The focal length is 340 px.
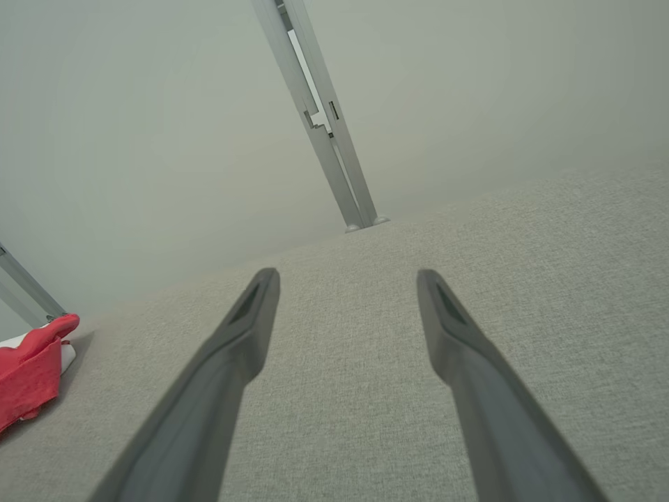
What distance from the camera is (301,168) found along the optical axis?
2.405ft

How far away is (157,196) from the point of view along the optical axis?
81.2cm

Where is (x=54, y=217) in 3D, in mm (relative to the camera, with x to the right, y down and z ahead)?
(-728, -88, 880)

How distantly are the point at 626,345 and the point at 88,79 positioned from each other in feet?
3.05

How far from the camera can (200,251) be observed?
881 mm

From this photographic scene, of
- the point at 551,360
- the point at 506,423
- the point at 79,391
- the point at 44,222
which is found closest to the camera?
the point at 506,423

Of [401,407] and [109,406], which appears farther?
[109,406]

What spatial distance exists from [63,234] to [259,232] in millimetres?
552

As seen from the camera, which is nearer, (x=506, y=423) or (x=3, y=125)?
(x=506, y=423)

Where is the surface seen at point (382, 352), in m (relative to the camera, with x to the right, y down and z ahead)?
(0.037, 0.078, 0.265)

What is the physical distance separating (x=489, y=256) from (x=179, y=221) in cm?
74.4

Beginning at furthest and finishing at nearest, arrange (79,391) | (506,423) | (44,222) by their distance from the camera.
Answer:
(44,222), (79,391), (506,423)

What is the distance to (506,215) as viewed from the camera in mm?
365

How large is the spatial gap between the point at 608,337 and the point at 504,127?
0.54 meters

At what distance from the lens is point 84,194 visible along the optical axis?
2.738 ft

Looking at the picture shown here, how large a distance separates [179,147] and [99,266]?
0.47 meters

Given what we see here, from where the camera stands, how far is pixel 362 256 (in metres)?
0.40

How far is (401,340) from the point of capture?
0.27 m

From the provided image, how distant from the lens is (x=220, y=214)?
0.82 meters

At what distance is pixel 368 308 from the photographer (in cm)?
31.1

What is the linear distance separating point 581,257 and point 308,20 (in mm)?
572

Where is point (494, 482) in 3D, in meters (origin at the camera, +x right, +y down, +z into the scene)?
(0.029, 0.041, 0.060)

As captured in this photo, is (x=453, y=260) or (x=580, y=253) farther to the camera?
(x=453, y=260)
